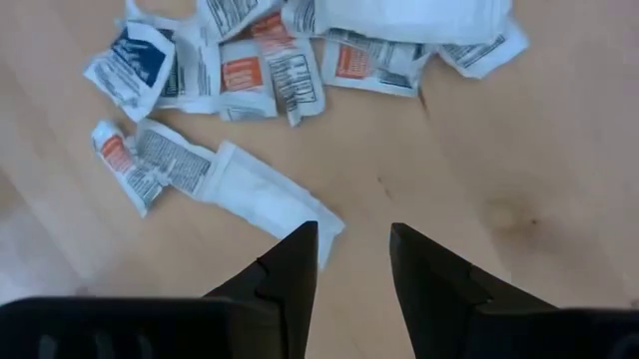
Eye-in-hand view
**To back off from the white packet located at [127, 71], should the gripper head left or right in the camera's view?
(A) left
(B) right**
(B)

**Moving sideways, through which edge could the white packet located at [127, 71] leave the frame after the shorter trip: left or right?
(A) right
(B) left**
(B)

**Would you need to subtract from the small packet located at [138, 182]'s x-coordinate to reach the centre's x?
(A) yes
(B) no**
(B)

